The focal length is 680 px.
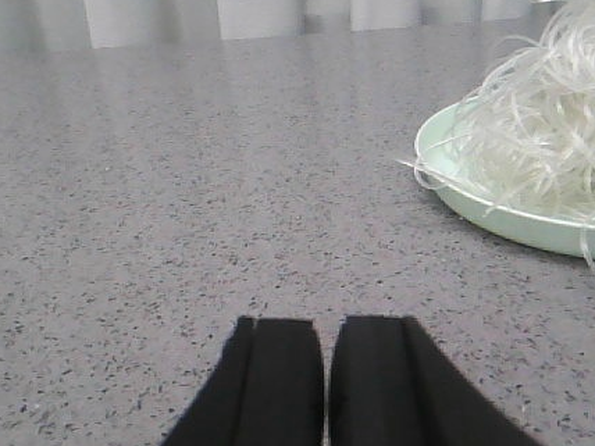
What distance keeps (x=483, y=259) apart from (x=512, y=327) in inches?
1.83

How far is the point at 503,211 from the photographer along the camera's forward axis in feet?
0.891

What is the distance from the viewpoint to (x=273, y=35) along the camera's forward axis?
2.251 ft

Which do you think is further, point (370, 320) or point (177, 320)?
point (177, 320)

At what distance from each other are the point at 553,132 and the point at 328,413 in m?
0.220

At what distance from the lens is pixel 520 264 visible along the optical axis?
0.271 metres

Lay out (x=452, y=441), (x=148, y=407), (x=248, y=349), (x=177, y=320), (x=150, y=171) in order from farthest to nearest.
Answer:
(x=150, y=171)
(x=177, y=320)
(x=148, y=407)
(x=248, y=349)
(x=452, y=441)

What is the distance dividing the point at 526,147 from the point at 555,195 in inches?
0.91

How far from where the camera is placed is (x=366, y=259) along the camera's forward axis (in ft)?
0.935

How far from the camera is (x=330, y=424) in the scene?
3.82 inches

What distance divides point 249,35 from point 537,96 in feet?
1.451

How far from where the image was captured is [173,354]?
0.241 m

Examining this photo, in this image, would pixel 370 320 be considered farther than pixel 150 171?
No

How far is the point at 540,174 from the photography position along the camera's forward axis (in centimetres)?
28.0

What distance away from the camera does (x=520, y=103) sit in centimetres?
29.4

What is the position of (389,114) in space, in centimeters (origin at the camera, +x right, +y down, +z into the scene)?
(6.1, -7.2, 44.6)

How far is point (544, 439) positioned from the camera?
0.626ft

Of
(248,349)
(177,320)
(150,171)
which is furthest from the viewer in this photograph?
(150,171)

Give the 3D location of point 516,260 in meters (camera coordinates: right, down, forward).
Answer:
(0.089, 0.015, 0.274)

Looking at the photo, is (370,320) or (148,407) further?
(148,407)

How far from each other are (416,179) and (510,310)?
12.0 cm

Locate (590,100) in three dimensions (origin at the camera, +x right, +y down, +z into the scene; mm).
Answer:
(119, -50, 273)

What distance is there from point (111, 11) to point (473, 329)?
0.561 m
